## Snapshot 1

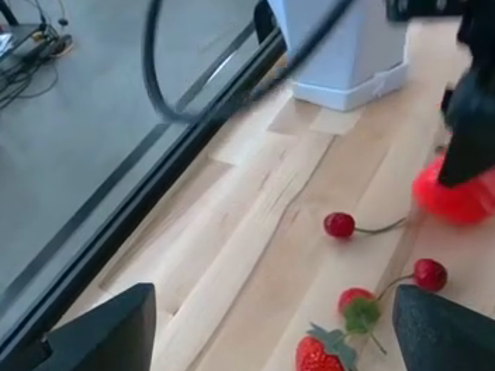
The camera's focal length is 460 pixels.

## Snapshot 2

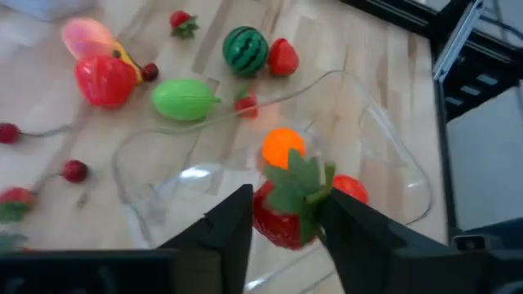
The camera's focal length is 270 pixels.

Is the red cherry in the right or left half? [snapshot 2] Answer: left
